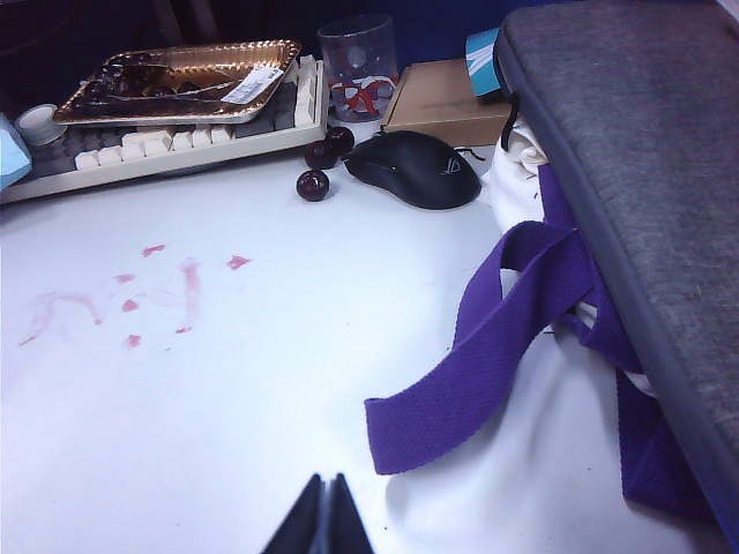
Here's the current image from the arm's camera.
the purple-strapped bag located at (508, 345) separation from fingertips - 13.6 cm
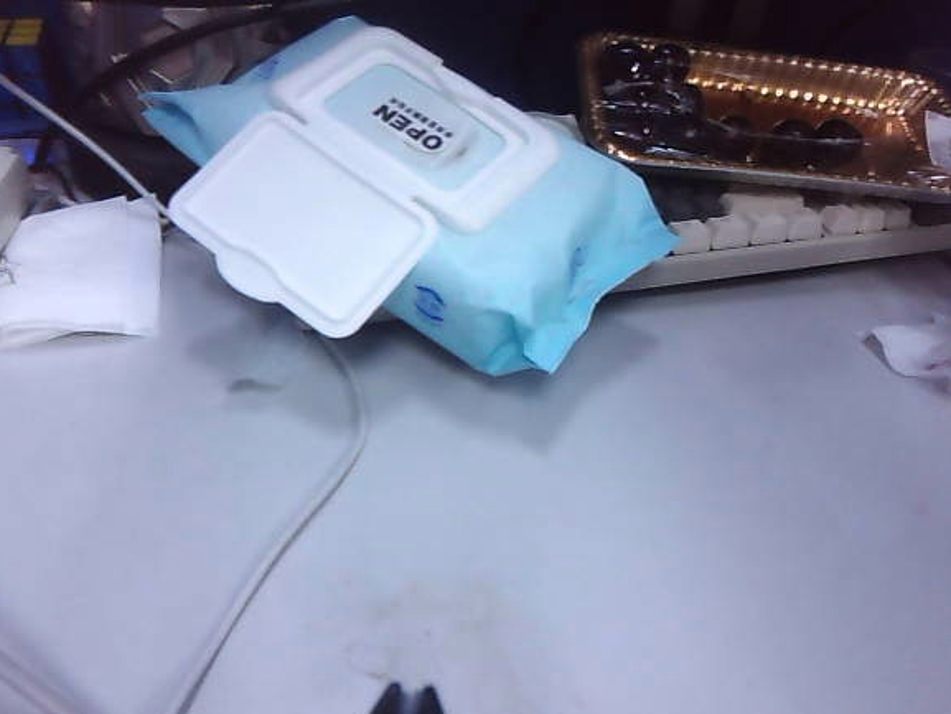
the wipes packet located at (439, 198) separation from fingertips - 23.8 cm
